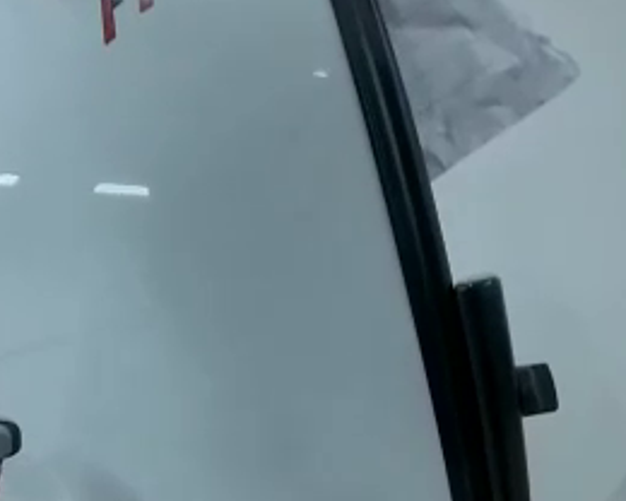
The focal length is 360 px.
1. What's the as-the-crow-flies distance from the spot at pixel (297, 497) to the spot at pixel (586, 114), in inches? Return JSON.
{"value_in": 11.0}
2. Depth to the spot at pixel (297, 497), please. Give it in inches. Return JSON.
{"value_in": 7.5}
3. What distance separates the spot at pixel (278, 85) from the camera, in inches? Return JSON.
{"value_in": 7.6}
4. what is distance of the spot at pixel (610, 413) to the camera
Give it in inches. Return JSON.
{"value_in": 6.6}
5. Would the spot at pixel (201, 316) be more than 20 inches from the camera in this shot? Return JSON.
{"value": false}
